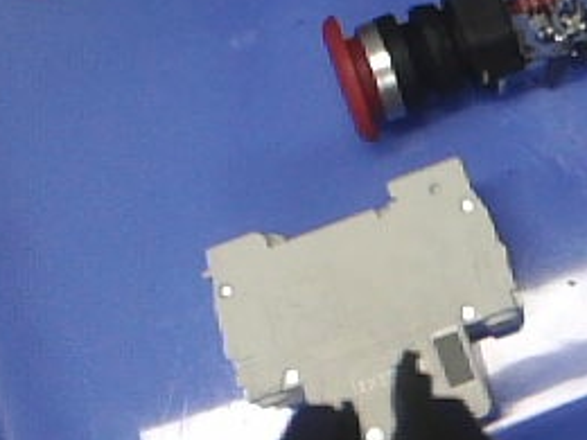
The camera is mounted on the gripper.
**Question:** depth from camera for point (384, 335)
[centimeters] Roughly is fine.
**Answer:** Estimated at 28cm.

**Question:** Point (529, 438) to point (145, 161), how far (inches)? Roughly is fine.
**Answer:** roughly 6in

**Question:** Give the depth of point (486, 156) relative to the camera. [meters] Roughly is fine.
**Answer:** Its depth is about 0.32m.

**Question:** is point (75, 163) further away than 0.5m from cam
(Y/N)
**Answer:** N

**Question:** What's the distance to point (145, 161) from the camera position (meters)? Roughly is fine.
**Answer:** Point (145, 161) sits about 0.34m away.

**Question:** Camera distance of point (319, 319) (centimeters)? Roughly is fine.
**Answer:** Maybe 29cm.

